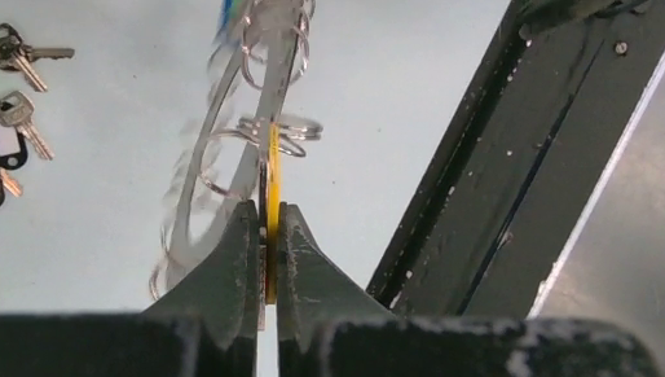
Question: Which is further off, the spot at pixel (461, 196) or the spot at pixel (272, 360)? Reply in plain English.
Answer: Checking the spot at pixel (461, 196) against the spot at pixel (272, 360), the farther from the camera turns out to be the spot at pixel (461, 196).

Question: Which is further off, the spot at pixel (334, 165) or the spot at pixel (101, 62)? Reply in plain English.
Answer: Checking the spot at pixel (334, 165) against the spot at pixel (101, 62), the farther from the camera turns out to be the spot at pixel (334, 165).

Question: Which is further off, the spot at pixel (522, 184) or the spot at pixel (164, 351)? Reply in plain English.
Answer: Checking the spot at pixel (522, 184) against the spot at pixel (164, 351), the farther from the camera turns out to be the spot at pixel (522, 184).

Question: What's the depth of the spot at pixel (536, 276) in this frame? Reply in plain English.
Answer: The camera is separated from the spot at pixel (536, 276) by 19.8 inches.

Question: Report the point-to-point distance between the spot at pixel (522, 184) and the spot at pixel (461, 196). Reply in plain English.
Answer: The actual distance between the spot at pixel (522, 184) and the spot at pixel (461, 196) is close to 2.2 inches.

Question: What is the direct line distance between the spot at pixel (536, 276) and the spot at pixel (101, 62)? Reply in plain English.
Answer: The vector from the spot at pixel (536, 276) to the spot at pixel (101, 62) has a length of 15.6 inches.

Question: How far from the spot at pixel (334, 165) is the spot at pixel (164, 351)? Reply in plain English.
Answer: The distance of the spot at pixel (164, 351) from the spot at pixel (334, 165) is about 16.0 inches.

